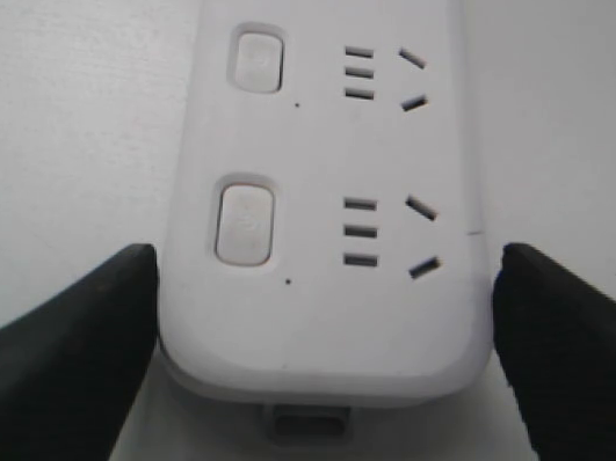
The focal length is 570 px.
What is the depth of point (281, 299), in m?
0.110
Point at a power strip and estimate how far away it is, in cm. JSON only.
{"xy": [328, 334], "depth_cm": 10.9}
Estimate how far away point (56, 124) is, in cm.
15.2
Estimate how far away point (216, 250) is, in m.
0.112
